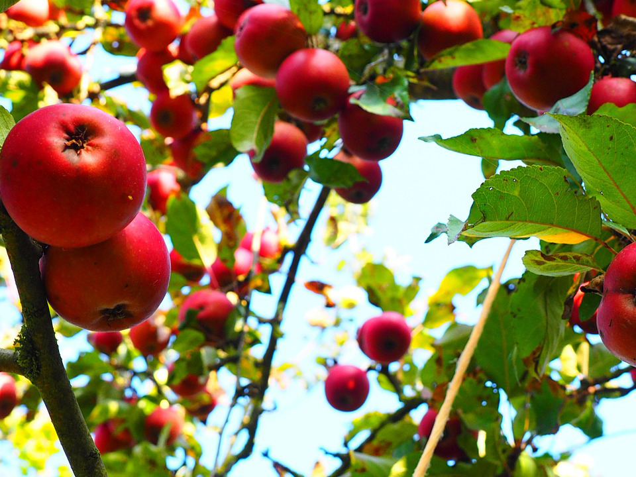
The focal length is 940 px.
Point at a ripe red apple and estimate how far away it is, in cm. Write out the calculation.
Location: (109, 279)
Edges: (48, 301), (169, 258)
Span in the image = √((169 − 48)² + (301 − 258)²) = 128 px
Physical span ≈ 8.0 cm
Depth = focal length × physical span ÷ span in the image = 940 × 8.0 ÷ 128 = 58.8 cm
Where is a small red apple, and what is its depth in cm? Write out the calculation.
Location: (346, 387)
Edges: (345, 364), (348, 411)
Span in the image = √((348 − 345)² + (411 − 364)²) = 47 px
Physical span ≈ 5.3 cm
Depth = focal length × physical span ÷ span in the image = 940 × 5.3 ÷ 47 = 106.0 cm
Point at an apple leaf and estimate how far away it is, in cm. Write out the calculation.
Location: (533, 208)
Edges: (474, 203), (599, 212)
Span in the image = √((599 − 474)² + (212 − 203)²) = 125 px
Physical span ≈ 7.7 cm
Depth = focal length × physical span ÷ span in the image = 940 × 7.7 ÷ 125 = 57.9 cm
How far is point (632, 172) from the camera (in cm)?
57.3
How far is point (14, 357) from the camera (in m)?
0.54
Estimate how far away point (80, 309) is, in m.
0.58
